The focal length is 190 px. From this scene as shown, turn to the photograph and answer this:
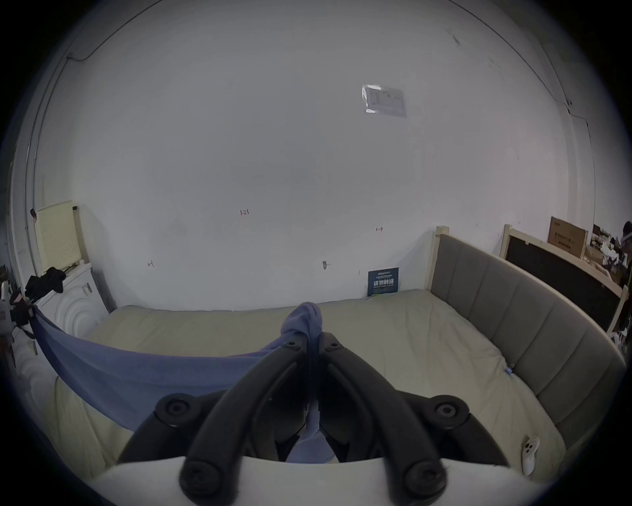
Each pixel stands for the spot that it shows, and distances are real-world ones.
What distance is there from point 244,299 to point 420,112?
4.287 ft

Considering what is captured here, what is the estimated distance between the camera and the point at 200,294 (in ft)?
2.810

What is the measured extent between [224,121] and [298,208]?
523mm

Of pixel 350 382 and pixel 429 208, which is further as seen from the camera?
pixel 429 208

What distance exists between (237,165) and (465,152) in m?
1.199

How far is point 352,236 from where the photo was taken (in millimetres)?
843

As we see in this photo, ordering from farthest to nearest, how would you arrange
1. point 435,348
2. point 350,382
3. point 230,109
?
point 230,109 > point 435,348 > point 350,382

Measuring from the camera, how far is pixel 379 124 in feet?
2.241

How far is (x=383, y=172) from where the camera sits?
758mm

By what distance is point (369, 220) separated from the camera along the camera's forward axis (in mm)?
826

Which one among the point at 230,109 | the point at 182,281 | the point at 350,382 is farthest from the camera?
the point at 182,281

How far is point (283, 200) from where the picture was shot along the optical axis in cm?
76.1

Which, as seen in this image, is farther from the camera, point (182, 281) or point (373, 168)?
point (182, 281)

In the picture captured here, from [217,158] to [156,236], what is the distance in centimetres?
51.6

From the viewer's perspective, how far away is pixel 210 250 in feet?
2.597

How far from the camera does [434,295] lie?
82.4cm

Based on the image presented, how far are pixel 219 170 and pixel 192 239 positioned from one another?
0.349 metres

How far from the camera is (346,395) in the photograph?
0.060 m

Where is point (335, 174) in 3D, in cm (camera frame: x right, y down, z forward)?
(8.3, -33.4, 74.6)

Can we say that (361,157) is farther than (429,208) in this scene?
No

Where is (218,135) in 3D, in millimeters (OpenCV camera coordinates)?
(-423, -507, 634)

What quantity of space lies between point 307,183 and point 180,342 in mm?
870

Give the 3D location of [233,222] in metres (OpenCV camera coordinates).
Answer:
(-0.363, -0.137, 0.766)
